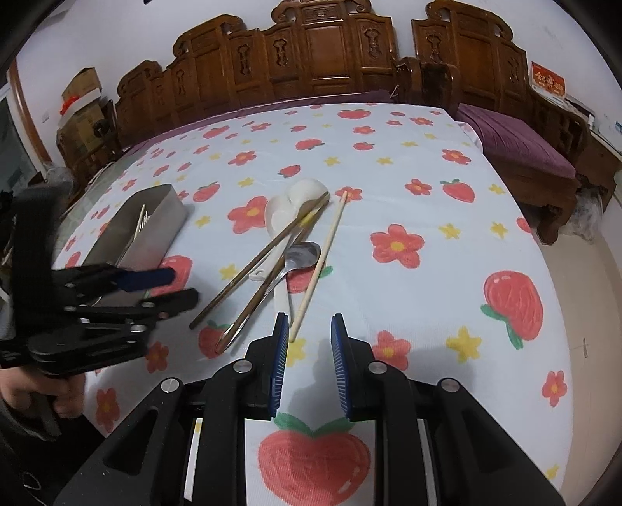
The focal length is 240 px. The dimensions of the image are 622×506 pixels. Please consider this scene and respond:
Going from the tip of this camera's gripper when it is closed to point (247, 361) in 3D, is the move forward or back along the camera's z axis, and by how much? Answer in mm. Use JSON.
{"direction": "back", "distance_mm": 50}

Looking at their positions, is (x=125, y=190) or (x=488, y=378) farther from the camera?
(x=125, y=190)

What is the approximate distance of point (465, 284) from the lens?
7.45 inches

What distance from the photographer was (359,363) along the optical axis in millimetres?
84

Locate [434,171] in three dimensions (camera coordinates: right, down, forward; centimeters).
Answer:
(18.3, -13.3, 30.0)

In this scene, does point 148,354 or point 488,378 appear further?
point 148,354

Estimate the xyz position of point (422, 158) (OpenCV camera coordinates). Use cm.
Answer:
(18.1, -16.7, 32.7)

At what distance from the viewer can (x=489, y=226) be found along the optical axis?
0.734 feet

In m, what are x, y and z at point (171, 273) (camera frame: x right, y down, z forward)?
(-0.132, 0.010, 0.201)

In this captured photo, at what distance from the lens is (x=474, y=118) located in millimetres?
623

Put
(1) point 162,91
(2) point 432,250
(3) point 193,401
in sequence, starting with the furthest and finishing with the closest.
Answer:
1. (1) point 162,91
2. (2) point 432,250
3. (3) point 193,401

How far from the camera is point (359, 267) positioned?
0.222 meters

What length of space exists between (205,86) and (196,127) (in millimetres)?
325

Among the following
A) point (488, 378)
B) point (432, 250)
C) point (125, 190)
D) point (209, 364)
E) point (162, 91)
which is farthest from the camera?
point (162, 91)

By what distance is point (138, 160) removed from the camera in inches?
24.90

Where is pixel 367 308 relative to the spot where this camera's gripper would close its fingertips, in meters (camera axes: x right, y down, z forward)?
(0.047, 0.002, 0.066)

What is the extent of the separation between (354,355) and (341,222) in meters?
0.193

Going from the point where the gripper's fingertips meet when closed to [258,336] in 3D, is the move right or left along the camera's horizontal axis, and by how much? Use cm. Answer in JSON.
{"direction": "left", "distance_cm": 4.4}

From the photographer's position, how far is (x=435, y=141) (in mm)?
361

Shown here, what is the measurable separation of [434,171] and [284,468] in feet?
1.280

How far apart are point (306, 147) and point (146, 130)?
1.750 metres

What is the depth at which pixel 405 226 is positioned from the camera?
0.244m

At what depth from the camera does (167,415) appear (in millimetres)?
51

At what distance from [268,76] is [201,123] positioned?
0.462m

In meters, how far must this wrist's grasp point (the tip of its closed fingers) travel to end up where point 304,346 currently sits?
0.063

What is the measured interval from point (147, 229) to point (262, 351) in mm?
252

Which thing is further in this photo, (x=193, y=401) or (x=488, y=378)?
(x=488, y=378)
